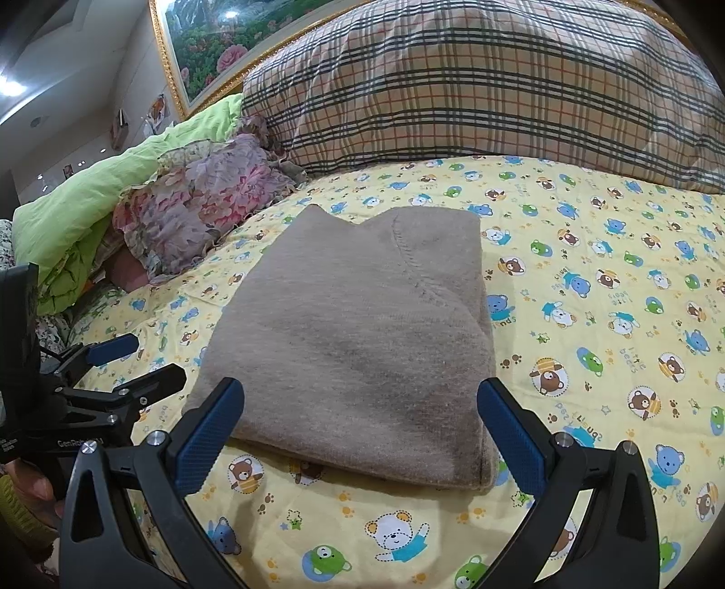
Locate the floral ruffled cushion and estimate the distance from the camera (m).
=> (199, 204), 0.486 m
How distant is the spot at (320, 92) from the spot at (403, 263)? Answer in m. Reply in plain English.
=> A string stretched from the spot at (403, 263) to the spot at (320, 92) would measure 0.471 m.
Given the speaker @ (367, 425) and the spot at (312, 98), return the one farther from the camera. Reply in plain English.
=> I can't tell, because I don't see any speaker.
Where in the image can you see a plaid pillow?
=> (476, 86)
From where this photo was taken, how far away is the spot at (266, 93)? Answer in m. Reply in plain English.
=> The distance between the lens and the spot at (266, 93) is 0.507 m.
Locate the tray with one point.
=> The camera can't see the tray from here.
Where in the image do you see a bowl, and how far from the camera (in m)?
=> There isn't a bowl in this view.
